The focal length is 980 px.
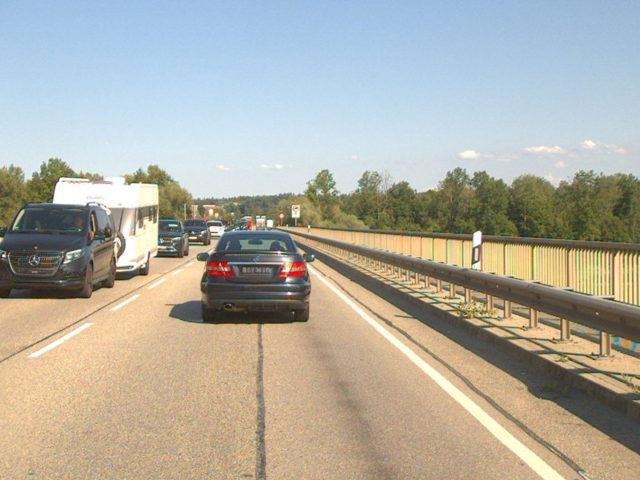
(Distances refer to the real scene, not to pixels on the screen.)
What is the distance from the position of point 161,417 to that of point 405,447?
78.3 inches

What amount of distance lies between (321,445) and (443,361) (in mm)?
4049

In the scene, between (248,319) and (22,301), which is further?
(22,301)

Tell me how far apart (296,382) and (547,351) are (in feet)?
9.20

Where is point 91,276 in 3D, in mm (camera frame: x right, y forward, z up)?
(-4616, 19636, -713)

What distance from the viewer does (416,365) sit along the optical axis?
1018cm

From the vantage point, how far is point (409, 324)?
14.3m

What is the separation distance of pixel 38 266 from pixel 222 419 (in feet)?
42.2

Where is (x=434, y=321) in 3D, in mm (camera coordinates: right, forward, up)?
(1711, 14737, -1156)

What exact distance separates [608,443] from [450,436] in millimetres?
1046

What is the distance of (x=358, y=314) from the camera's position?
15.6 metres

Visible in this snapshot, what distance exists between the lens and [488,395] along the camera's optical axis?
8.47m

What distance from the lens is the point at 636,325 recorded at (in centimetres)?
847

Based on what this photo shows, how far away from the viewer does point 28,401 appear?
26.5 feet

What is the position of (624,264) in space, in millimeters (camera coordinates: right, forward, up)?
(3929, 12803, -305)

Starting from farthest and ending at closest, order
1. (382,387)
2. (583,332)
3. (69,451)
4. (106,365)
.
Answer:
1. (583,332)
2. (106,365)
3. (382,387)
4. (69,451)

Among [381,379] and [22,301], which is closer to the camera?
[381,379]

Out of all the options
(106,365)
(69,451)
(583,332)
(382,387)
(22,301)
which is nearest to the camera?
(69,451)

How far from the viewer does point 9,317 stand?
15.0 m

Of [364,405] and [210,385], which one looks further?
[210,385]

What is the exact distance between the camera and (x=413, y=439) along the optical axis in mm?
6924

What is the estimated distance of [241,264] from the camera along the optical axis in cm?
1417

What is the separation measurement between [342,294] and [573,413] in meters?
12.0
